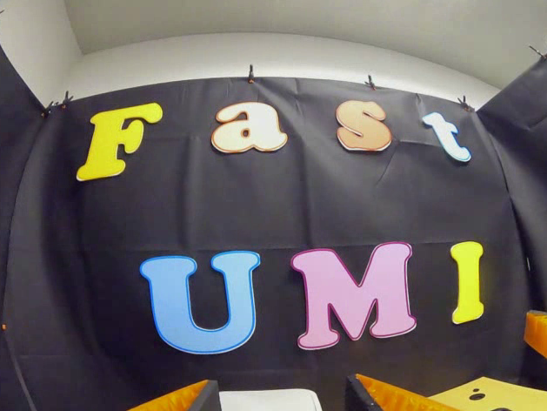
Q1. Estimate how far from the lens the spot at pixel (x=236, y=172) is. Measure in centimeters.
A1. about 79cm

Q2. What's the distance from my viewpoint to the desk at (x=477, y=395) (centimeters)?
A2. about 48cm

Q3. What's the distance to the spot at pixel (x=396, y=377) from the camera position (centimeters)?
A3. about 62cm

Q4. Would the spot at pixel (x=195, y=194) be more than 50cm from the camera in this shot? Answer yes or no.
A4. yes

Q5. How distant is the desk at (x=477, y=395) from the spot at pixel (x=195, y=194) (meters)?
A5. about 1.13m

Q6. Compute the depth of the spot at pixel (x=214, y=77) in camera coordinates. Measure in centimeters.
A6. about 103cm

